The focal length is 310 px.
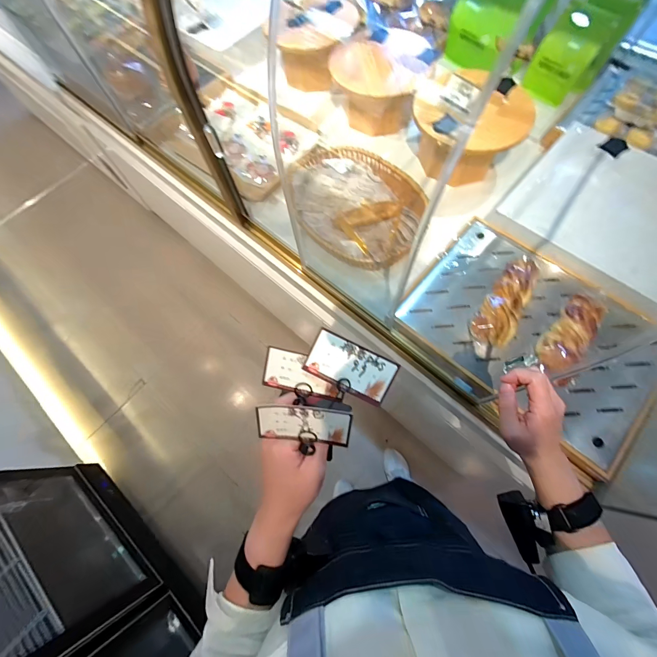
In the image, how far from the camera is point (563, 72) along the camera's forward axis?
861mm

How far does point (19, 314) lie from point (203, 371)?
1.00 m

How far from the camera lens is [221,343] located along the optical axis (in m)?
1.51

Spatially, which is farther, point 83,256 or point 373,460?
point 83,256

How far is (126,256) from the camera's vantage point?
167.6 cm

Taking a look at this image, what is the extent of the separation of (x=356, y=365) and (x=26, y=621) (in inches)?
46.23

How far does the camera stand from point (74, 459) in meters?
1.28

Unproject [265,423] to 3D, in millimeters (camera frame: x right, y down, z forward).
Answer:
(-60, 90, 300)

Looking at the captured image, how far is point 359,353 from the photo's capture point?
0.31 metres

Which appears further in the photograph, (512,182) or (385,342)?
(512,182)

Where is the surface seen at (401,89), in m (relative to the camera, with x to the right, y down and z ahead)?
(0.187, -0.608, 0.800)

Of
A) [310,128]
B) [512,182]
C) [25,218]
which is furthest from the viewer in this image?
[25,218]

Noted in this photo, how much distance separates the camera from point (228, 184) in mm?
722

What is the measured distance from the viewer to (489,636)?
216 millimetres

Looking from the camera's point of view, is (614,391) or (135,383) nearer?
(614,391)

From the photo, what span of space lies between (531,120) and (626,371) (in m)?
0.58

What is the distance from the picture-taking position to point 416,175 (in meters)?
0.90

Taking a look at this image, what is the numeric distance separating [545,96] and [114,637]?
6.039 feet

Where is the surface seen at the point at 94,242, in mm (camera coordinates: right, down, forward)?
(-1235, -457, 1661)

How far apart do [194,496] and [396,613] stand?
128.9 centimetres

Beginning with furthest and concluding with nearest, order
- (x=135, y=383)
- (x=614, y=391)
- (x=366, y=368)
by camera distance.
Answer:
(x=135, y=383) > (x=614, y=391) > (x=366, y=368)

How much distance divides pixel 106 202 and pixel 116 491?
1.43 m

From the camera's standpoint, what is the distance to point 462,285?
2.352ft
